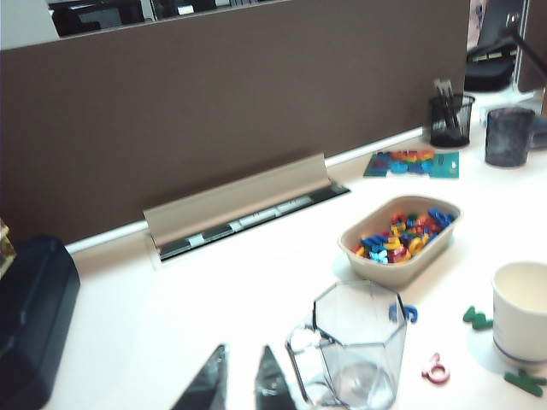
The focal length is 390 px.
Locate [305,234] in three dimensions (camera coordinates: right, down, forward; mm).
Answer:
(41, 47, 639)

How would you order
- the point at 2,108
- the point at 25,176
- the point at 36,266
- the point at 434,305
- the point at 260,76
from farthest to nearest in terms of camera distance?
the point at 260,76 > the point at 25,176 > the point at 2,108 > the point at 36,266 > the point at 434,305

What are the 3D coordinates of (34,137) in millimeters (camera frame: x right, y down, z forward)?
(-375, -105, 594)

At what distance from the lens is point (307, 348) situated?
316 millimetres

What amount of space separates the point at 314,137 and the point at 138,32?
1.242 feet

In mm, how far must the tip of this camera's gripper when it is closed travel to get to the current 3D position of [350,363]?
248

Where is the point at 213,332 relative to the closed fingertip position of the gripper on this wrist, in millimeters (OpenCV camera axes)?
(-73, 117, 382)

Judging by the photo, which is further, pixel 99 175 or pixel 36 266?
pixel 99 175

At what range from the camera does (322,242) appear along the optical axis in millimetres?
611

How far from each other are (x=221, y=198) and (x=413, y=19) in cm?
53.3

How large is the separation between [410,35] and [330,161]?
0.307 m

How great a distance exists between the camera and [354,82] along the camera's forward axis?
797mm

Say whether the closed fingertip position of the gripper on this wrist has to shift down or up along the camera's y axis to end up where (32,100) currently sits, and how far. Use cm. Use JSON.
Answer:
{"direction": "up", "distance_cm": 19.4}

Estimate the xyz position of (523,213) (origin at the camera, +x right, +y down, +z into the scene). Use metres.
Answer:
(0.373, 0.012, 0.600)

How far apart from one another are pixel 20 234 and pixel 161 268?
25.0cm

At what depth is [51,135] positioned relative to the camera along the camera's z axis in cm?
60.3

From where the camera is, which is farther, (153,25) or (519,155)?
(519,155)

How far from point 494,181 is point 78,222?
73.7 centimetres

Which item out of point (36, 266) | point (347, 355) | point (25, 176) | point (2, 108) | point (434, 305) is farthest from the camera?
point (25, 176)

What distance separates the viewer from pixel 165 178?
0.707 meters

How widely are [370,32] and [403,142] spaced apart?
0.273m

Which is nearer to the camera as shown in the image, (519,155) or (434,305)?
(434,305)

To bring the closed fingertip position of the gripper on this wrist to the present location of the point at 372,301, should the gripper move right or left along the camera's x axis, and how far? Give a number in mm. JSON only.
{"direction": "right", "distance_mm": 96}

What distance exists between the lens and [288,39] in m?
0.701

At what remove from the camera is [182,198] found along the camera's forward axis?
705 millimetres

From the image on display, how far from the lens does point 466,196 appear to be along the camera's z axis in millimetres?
668

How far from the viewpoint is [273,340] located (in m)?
0.452
